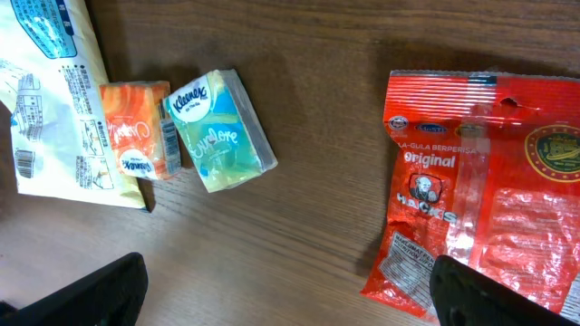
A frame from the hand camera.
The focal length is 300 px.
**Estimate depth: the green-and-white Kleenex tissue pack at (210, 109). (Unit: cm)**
19.0

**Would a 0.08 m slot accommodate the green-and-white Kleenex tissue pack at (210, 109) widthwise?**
Yes

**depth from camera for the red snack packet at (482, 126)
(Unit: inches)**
5.6

